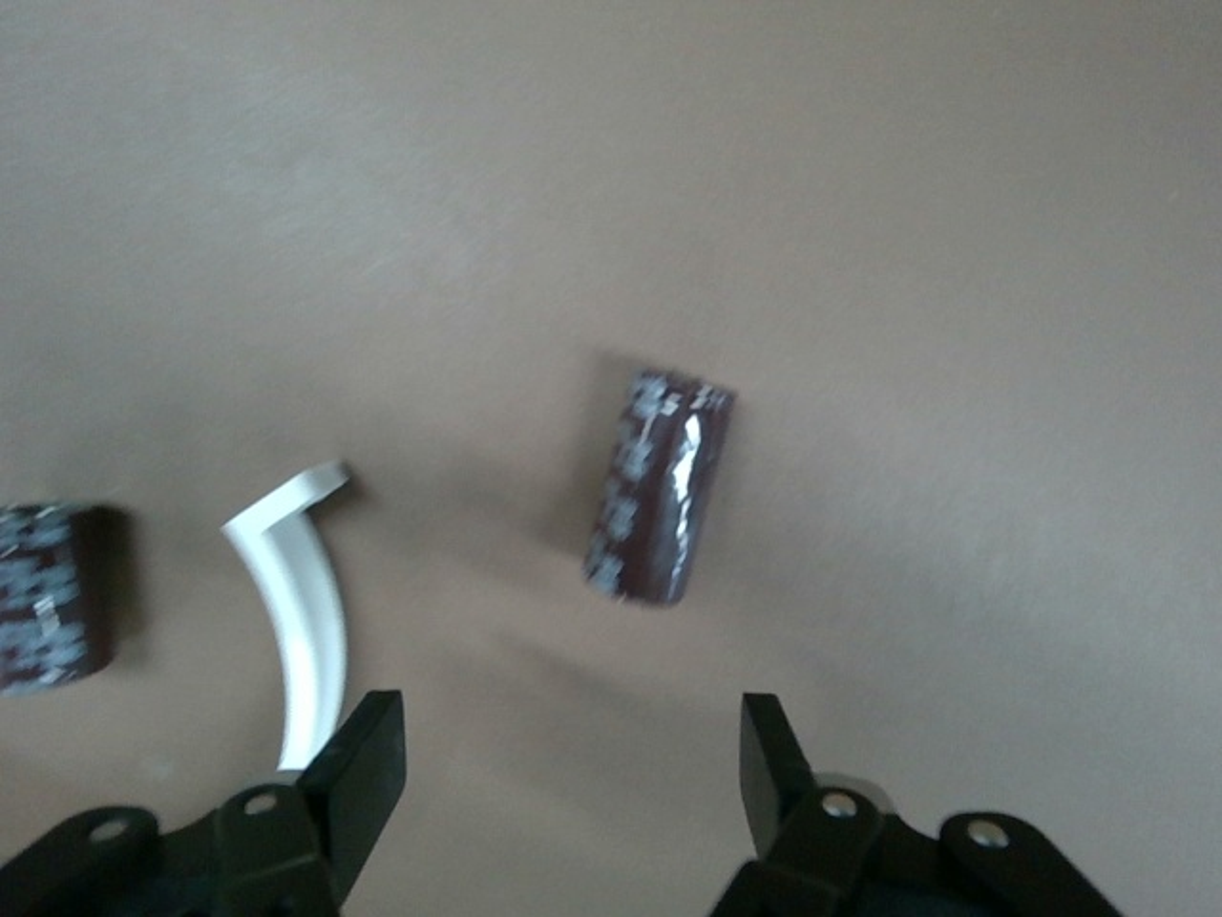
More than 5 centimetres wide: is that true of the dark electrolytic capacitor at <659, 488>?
no
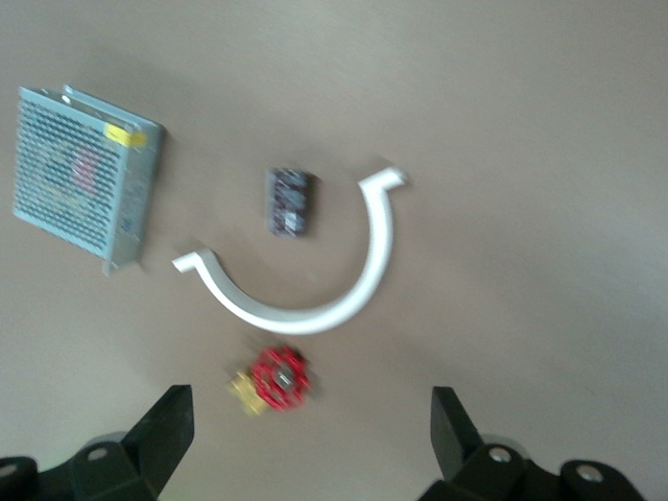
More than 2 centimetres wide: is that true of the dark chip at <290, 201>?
yes
